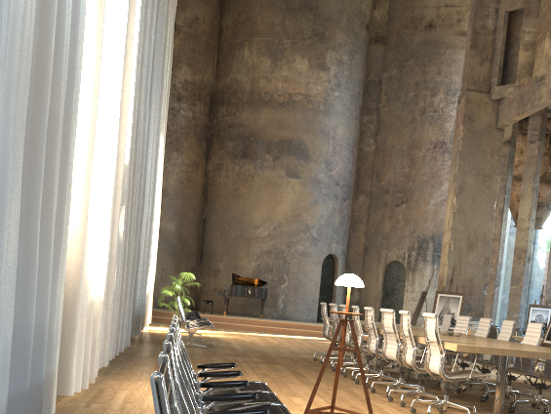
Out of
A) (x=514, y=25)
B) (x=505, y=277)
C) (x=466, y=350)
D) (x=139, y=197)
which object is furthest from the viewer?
(x=505, y=277)

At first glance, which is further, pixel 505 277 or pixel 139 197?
pixel 505 277

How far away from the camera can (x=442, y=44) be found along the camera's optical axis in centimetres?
2873

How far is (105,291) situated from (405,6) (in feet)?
74.2

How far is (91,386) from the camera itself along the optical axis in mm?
8255

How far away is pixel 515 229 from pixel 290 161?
8.68m

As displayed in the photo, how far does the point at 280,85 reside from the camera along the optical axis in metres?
27.9

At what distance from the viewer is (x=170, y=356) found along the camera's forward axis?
9.19 ft

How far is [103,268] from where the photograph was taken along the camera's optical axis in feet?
27.5

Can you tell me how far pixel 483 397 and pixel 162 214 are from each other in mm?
18346

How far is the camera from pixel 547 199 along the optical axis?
23652 millimetres

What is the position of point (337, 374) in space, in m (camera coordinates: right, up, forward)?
(0.53, -1.42, 7.23)

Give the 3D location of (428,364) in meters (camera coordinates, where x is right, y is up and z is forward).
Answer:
(1.55, -1.58, 8.52)

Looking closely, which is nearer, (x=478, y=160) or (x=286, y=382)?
(x=286, y=382)

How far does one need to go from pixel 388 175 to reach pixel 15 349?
82.9 feet

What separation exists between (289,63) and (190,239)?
629cm

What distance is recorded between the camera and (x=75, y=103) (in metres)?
5.75

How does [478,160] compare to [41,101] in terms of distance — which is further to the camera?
[478,160]

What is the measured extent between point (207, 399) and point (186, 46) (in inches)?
973

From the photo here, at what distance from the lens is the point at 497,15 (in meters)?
22.0

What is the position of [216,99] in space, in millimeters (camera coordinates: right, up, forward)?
(-1887, 3410, 29131)

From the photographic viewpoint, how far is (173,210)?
2761cm

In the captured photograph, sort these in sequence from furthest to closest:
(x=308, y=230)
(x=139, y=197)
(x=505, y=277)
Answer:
(x=505, y=277) → (x=308, y=230) → (x=139, y=197)
